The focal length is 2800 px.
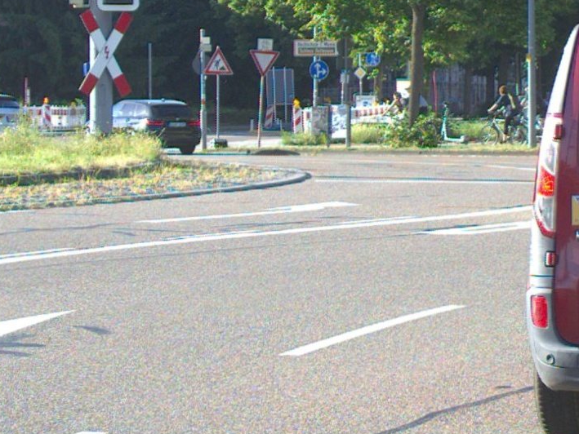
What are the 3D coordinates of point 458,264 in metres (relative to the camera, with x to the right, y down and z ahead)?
(1.24, 0.35, 20.63)

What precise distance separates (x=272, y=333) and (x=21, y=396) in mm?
3102

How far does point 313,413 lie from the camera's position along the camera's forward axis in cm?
1236

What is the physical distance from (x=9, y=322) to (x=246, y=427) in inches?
172

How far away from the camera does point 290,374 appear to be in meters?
13.7

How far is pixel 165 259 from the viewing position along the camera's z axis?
2083 centimetres

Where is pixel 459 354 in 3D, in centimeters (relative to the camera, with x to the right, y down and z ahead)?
(89, 72, 1474)

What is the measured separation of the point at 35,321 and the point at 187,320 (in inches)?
34.6

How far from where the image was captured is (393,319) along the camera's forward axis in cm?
1650

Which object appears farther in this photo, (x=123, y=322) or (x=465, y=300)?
(x=465, y=300)

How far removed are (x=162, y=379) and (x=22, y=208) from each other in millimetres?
14496

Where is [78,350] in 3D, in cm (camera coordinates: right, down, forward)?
(-111, 70, 1475)

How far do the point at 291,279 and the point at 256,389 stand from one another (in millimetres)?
6153

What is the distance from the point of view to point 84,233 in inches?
937

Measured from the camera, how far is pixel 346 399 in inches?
506

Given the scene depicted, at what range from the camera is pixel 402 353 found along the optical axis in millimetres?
14789

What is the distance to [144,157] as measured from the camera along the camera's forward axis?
3660 centimetres

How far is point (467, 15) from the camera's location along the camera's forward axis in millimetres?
75649

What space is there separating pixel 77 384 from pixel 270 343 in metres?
2.18
